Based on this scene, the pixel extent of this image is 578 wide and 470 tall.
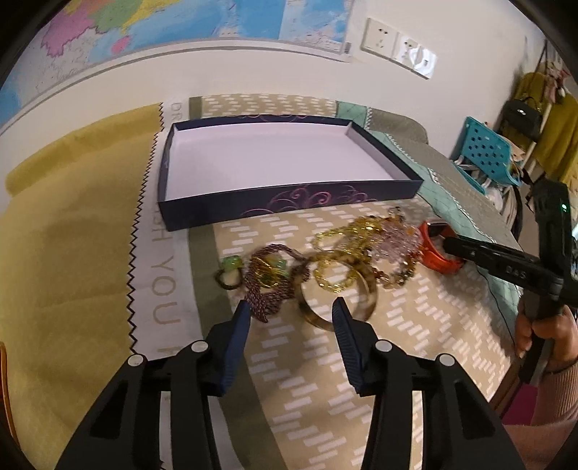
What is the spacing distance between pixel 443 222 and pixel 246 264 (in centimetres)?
21.7

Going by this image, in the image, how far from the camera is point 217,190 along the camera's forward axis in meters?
0.205

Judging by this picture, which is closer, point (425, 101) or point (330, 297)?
point (330, 297)

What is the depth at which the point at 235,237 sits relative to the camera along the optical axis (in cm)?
17.6

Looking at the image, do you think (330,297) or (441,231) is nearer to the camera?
(330,297)

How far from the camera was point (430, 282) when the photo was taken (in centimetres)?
17.9

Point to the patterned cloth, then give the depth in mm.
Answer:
(325, 385), 116 mm

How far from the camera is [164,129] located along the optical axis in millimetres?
301

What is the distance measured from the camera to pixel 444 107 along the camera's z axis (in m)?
0.477

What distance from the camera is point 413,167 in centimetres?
32.2

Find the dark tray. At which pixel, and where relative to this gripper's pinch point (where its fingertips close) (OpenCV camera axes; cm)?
(289, 206), offset (0.0, -7.4, 6.8)

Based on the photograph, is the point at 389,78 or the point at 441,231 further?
the point at 389,78

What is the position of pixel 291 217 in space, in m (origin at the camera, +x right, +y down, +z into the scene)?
(0.002, -0.030, 0.201)

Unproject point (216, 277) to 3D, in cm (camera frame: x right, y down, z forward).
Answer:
(-5.2, 1.9, 15.1)

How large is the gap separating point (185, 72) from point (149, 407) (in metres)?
0.430

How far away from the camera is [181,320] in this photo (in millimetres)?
127

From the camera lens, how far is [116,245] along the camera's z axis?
0.487ft

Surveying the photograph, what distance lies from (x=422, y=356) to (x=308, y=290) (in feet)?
0.345

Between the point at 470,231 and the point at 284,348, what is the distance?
0.308 metres
